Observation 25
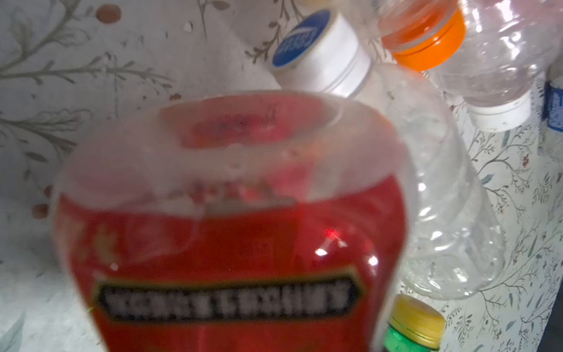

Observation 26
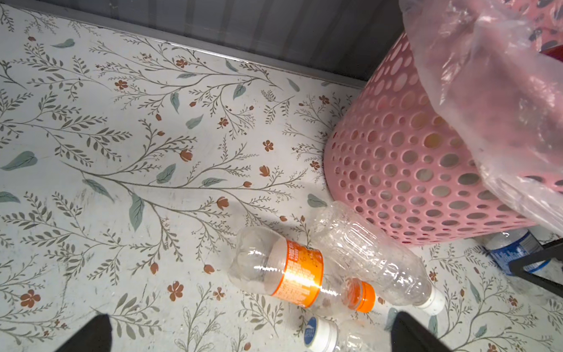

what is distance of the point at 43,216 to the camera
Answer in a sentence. The photo places the point at 43,216 at a depth of 261 millimeters.
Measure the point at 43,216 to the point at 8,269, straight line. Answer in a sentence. Measured point to point, the point at 43,216 and the point at 8,269 are 51 millimeters apart.
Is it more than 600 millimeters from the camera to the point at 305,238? Nope.
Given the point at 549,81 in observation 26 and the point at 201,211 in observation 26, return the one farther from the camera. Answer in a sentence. Comparing how far the point at 549,81 in observation 26 and the point at 201,211 in observation 26 are from the camera, the farther is the point at 201,211 in observation 26.
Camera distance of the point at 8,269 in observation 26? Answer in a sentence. The distance from the camera to the point at 8,269 in observation 26 is 234 millimeters.
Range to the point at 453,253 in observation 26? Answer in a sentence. The point at 453,253 in observation 26 is at a depth of 451 millimeters.
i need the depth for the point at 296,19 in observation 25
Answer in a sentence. The point at 296,19 in observation 25 has a depth from the camera of 131 millimeters.
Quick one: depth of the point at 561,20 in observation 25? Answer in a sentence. The point at 561,20 in observation 25 has a depth from the camera of 148 millimeters.
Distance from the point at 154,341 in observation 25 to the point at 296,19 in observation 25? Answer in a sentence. In the real scene, the point at 296,19 in observation 25 and the point at 154,341 in observation 25 are separated by 129 millimeters, point to point.
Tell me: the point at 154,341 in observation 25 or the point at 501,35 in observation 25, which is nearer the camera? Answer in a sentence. In the comparison between the point at 154,341 in observation 25 and the point at 501,35 in observation 25, the closer to the camera is the point at 154,341 in observation 25.
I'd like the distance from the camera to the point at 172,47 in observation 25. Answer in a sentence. The estimated depth of the point at 172,47 in observation 25 from the camera is 103 millimeters.
